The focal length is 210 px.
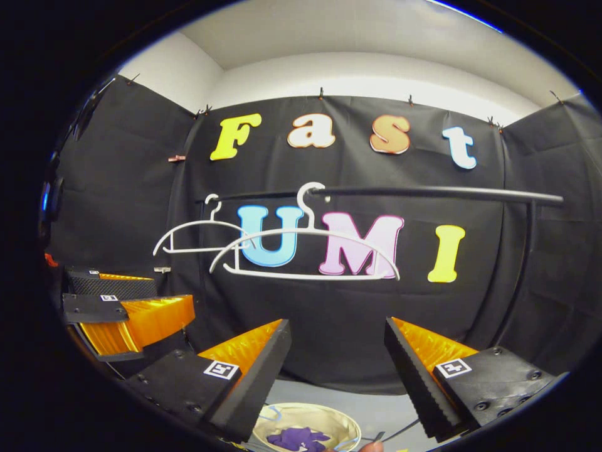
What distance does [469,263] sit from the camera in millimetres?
720

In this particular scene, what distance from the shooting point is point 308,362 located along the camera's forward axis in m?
0.95

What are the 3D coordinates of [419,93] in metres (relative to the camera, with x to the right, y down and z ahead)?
(0.705, -1.003, 0.860)

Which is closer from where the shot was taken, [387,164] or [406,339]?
[406,339]

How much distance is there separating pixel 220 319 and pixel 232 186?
0.87m

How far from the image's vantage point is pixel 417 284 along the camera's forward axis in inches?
31.03

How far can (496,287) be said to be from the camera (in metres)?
0.63

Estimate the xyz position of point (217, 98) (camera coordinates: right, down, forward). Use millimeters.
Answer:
(-616, -959, 1009)

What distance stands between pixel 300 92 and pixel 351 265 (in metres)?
1.18

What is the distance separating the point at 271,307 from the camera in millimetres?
977

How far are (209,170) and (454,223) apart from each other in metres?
1.29

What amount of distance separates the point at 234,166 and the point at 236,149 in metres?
0.11

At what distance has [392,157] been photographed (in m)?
0.82

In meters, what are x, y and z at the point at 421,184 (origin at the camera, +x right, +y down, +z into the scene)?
(0.543, -0.225, 0.785)

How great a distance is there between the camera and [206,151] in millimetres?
983

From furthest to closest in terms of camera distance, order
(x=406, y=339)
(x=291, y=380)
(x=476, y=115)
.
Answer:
(x=291, y=380), (x=476, y=115), (x=406, y=339)

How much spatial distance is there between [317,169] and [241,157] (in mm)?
415

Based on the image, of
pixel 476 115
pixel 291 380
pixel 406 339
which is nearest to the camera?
pixel 406 339

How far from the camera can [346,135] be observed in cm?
86.5

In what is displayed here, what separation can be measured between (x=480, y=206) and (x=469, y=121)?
0.60 m

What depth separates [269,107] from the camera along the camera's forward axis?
0.96 metres

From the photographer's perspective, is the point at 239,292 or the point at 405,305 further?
the point at 239,292

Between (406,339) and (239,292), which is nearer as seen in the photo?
(406,339)
